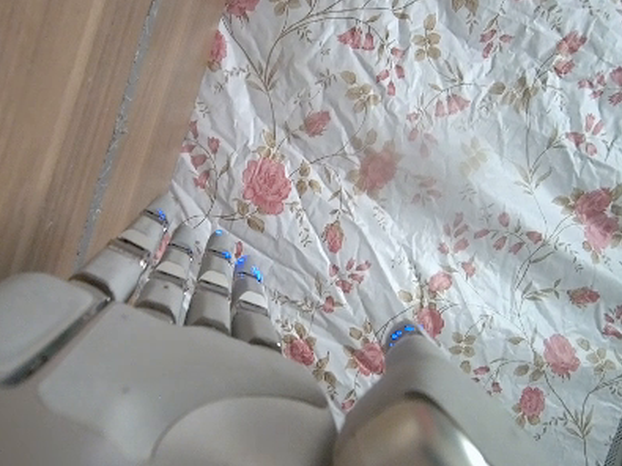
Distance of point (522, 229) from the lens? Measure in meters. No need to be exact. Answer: approx. 0.63 m
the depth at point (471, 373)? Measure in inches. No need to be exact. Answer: approx. 24 in
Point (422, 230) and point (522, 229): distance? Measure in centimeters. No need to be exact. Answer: approx. 15 cm
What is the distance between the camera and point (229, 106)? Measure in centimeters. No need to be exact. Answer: approx. 53 cm
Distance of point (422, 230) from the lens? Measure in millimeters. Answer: approx. 606 mm
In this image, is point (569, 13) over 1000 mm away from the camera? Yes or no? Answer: no
